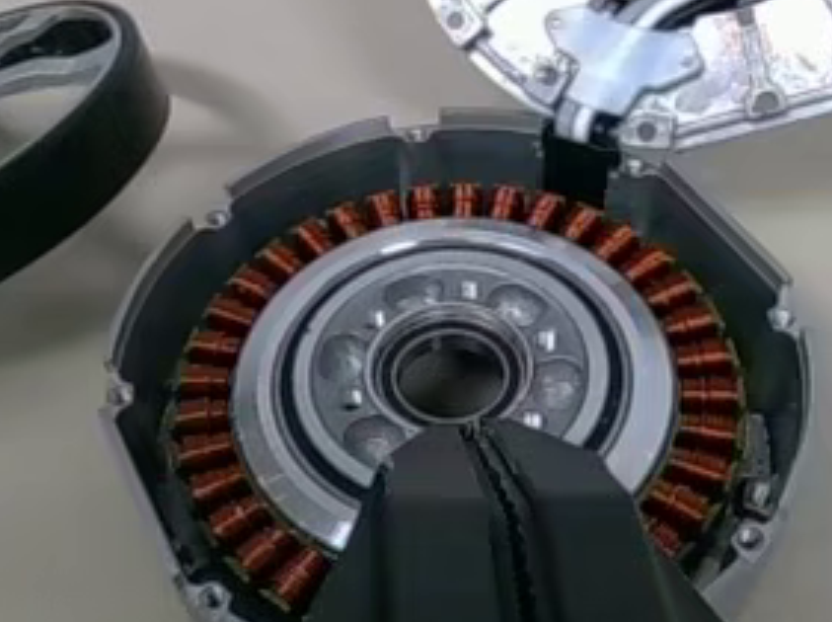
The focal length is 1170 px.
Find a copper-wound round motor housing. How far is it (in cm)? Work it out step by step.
Pixel: (389, 285)
Endpoints: (111, 424), (800, 331)
Size in pixels = sqrt((800 - 111)^2 + (424 - 331)^2) = 695 px
Real size ≈ 9.0 cm
Distance from the camera = focal length * real size / size in pixels = 1170 * 9.0 / 695 = 15.2 cm
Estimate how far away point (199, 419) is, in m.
0.158
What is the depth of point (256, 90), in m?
0.231
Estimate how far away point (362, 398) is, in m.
0.156
